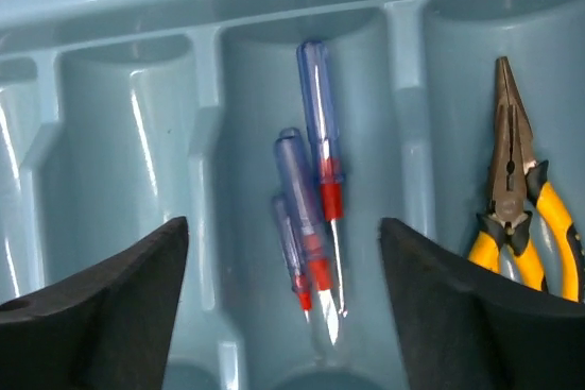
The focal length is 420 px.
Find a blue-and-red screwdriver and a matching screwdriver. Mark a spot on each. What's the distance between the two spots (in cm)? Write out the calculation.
Blue-and-red screwdriver: at (290, 151), depth ≈ 28.2 cm
Matching screwdriver: at (311, 53), depth ≈ 28.0 cm
Offset in the image plane ≈ 6.7 cm
Depth offset = 28.2 - 28.0 = 0.2 cm
Distance = √(offset in the image plane² + depth offset²) = √(6.7² + 0.2²) = 6.7 cm
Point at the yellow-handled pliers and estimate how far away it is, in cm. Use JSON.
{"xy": [517, 179], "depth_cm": 25.2}
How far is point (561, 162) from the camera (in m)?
0.255
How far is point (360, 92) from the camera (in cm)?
27.6
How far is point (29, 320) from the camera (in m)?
0.065
